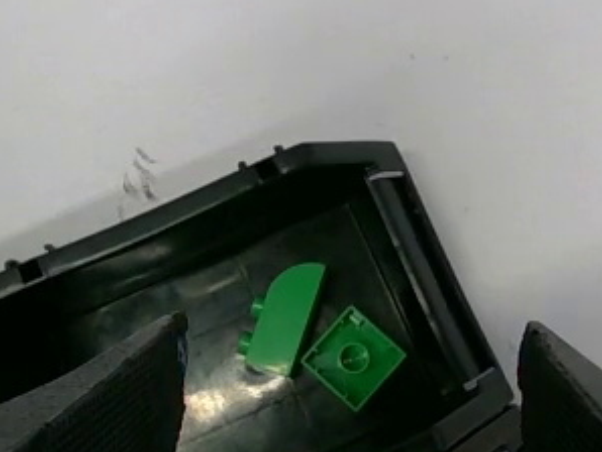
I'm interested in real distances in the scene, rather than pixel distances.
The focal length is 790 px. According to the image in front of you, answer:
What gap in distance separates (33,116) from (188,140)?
74 mm

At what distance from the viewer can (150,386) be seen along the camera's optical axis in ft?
0.419

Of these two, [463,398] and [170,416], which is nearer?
[170,416]

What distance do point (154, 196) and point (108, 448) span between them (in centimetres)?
26.7

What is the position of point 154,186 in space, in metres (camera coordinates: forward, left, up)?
(0.371, 0.066, 0.018)

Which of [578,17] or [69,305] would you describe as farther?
[578,17]

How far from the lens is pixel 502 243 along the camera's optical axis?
1.158 feet

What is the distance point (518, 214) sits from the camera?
35.4 centimetres

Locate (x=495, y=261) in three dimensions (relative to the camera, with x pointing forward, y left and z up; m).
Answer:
(0.352, -0.088, -0.016)

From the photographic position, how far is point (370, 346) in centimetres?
33.2

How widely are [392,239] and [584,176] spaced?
10.6 centimetres

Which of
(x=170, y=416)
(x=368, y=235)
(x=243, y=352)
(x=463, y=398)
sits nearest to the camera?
(x=170, y=416)

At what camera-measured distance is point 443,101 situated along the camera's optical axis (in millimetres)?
366

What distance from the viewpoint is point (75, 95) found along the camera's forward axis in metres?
0.381

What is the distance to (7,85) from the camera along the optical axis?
0.384 m

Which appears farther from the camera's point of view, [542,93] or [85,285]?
[542,93]

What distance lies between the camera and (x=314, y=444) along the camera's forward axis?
0.340m

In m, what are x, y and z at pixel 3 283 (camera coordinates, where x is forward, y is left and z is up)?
(0.281, 0.101, -0.020)

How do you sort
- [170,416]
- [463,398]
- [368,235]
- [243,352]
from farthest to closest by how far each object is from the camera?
[368,235], [243,352], [463,398], [170,416]

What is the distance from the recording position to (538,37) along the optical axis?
1.204 ft

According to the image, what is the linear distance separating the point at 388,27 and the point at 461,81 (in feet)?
0.142

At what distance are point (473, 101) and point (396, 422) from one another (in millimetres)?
151

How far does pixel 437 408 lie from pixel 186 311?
11.7 cm
